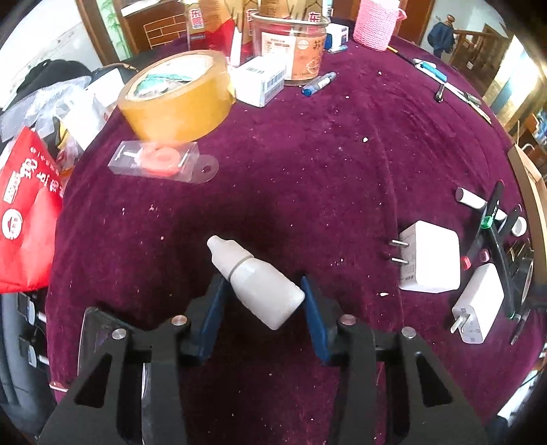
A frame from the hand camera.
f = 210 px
**To pick up the white dropper bottle, how wide is it across in meters? Number only.**
0.023

**Which has the larger depth value, the yellow tape roll or the white dropper bottle?**
yellow tape roll

**Estimate how far from the lens the purple tablecloth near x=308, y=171 is. Give it in meters. Number only.**
0.154

